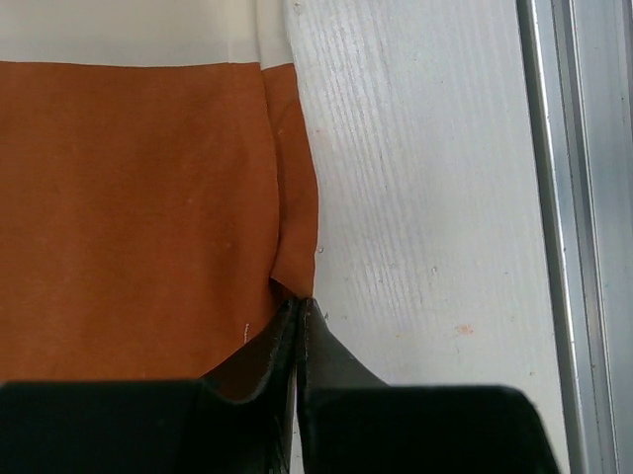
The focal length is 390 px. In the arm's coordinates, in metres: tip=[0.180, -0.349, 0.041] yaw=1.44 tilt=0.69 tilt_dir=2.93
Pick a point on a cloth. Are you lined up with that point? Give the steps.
Cloth: at (159, 202)
Spot straight below the gripper: (300, 290)
Offset right in the picture: about -0.058 m
Offset up in the picture: about 0.037 m
Picture right, in the arm's axes = (cos(yaw), sin(yaw)) = (cos(1.44), sin(1.44)) = (0.130, 0.991)
Picture up, in the arm's axes = (-sin(yaw), cos(yaw)) = (-0.991, 0.130)
Move = offset right * picture right + offset up * picture up = -0.058 * (0.130, 0.991) + 0.037 * (-0.991, 0.130) = (-0.044, -0.053) m
Goal = tip + move = (0.180, -0.349) + (-0.044, -0.053) = (0.136, -0.402) m
Length of the move = sqrt((-0.044)^2 + (-0.053)^2) = 0.069 m
Lined up (within 0.02 m)? 0.069 >= 0.02, so no
